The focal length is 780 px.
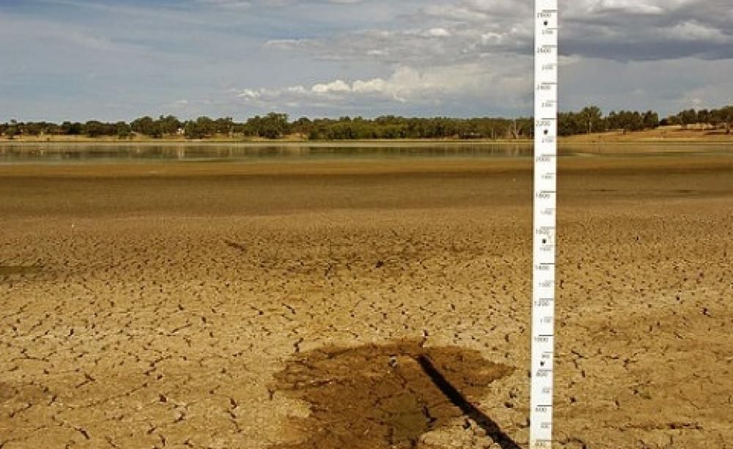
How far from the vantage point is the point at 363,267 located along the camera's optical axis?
12219 mm

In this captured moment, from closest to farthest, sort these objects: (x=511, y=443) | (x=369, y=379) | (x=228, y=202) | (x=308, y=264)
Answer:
(x=511, y=443) → (x=369, y=379) → (x=308, y=264) → (x=228, y=202)

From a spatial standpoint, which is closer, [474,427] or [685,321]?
[474,427]

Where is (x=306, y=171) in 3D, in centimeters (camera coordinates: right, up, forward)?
(-293, 255, 3769)

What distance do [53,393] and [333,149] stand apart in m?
73.0

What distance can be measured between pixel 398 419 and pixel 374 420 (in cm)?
20

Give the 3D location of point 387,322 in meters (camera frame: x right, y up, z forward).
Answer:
(0.24, -1.12, 8.89)

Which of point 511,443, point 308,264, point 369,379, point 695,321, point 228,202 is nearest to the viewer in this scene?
point 511,443

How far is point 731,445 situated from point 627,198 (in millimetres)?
20282

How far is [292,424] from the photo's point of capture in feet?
19.5

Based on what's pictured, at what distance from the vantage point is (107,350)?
782 cm

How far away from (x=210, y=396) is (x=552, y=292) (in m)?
3.36

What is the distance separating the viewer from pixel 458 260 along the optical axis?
42.0 ft

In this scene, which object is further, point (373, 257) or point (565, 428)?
point (373, 257)

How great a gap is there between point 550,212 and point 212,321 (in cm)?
553

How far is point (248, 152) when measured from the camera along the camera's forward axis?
6819cm

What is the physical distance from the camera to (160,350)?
782cm

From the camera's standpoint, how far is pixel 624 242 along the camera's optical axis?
14562mm

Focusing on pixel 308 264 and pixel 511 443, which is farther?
pixel 308 264

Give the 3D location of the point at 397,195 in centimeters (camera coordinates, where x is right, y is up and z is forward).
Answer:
(104, 98, 2603)

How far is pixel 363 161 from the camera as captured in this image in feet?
158

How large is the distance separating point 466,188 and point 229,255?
16446 millimetres

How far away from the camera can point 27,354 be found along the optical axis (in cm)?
771
